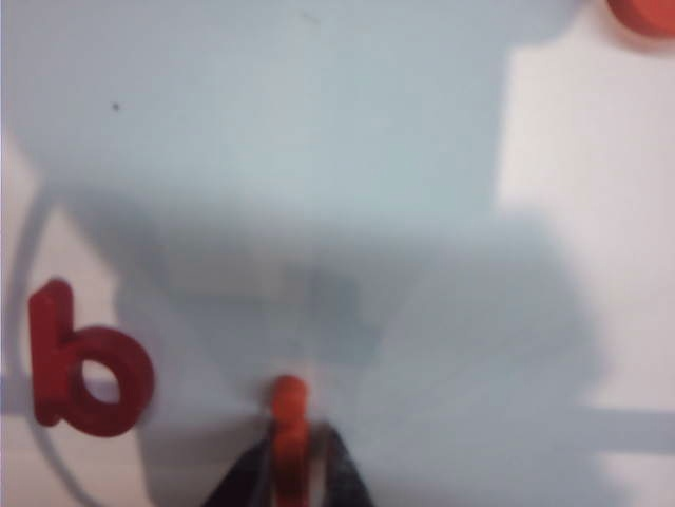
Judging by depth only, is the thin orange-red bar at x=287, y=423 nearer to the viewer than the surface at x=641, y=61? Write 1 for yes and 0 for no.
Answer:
0
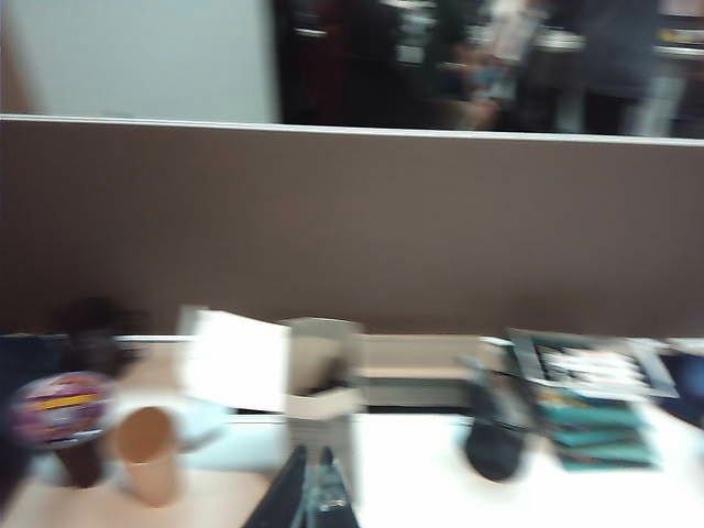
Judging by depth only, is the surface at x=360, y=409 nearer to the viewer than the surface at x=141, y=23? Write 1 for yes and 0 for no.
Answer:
1
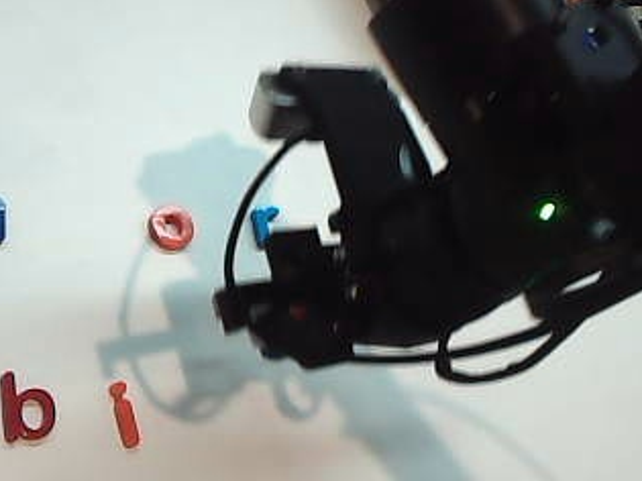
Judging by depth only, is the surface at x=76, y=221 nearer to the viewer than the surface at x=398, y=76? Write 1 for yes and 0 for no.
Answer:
0
